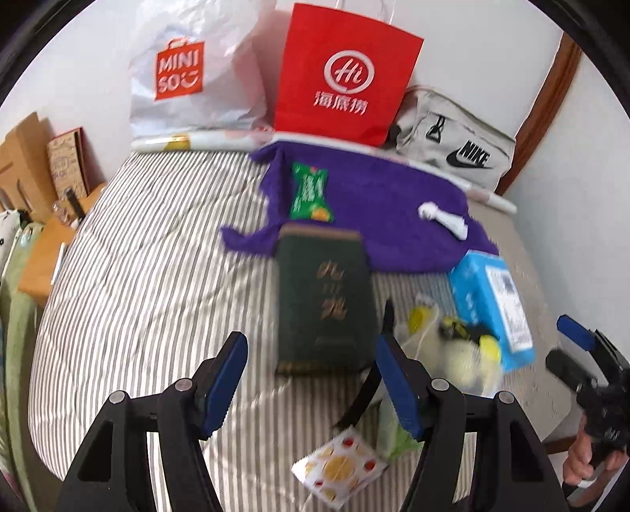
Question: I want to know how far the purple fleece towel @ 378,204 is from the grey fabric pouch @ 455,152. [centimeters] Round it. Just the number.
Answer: 26

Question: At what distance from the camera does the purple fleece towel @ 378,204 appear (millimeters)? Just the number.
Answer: 356

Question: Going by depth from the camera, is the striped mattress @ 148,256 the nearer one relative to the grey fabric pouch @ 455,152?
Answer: yes

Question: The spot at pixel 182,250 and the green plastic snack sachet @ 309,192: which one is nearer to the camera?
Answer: spot at pixel 182,250

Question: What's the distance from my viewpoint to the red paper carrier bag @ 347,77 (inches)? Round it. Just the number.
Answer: 13

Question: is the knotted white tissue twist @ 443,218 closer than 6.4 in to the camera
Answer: no

